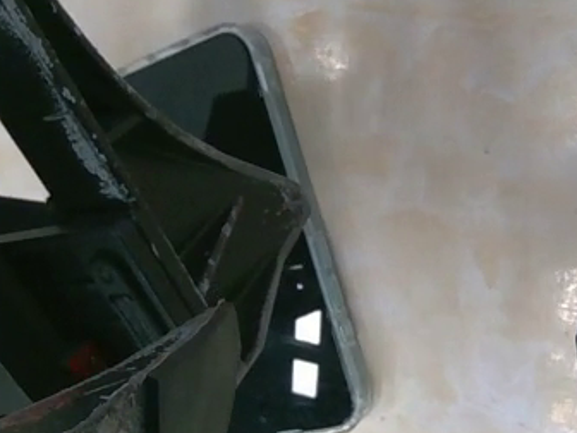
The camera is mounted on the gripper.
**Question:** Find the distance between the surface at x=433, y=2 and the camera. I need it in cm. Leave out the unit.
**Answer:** 23.4

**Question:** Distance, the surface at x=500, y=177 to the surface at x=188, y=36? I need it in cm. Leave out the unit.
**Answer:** 12.4

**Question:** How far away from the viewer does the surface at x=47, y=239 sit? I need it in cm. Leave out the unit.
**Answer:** 16.6

